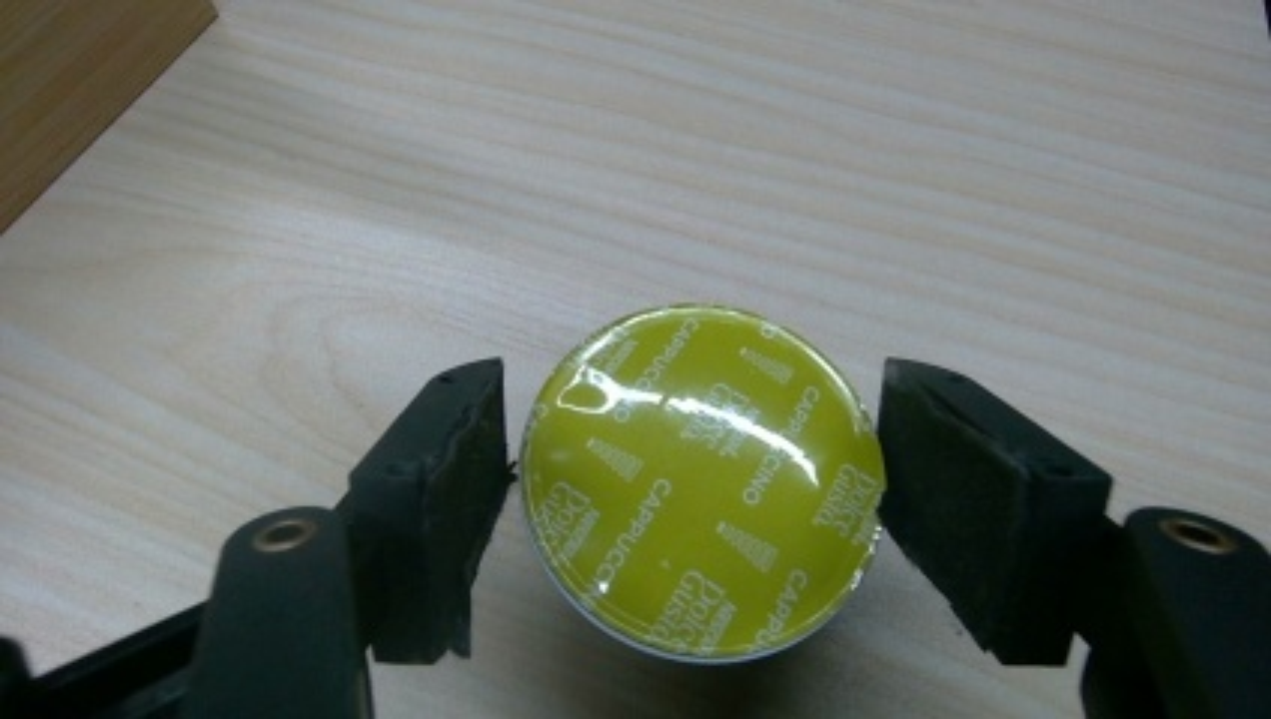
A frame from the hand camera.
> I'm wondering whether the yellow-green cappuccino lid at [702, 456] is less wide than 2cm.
no
